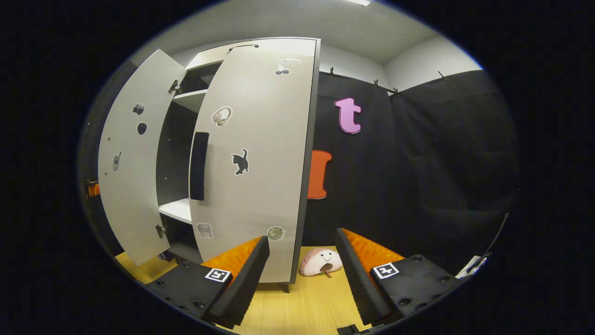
1. Is the spot at (187, 215) less than 80 cm away from where the picture was taken? Reply YES or NO.
YES.
2. Are the camera and the spot at (386, 212) separated by more than 66 cm? Reply YES or NO.
YES.
3. Based on this photo, what's the distance between the spot at (340, 118) and the spot at (386, 212)?
Around 79.1 cm.
4. What's the z-distance of the spot at (369, 96) from the camera?
Around 90.4 cm.
5. Who's farther from the camera here, the spot at (316, 125) or the spot at (288, 201)?
The spot at (316, 125).
6. What's the distance from my viewpoint to the spot at (217, 108)?
Around 29.4 cm.
7. how far away is the spot at (340, 118) from the camera in this shot
Around 86.4 cm.
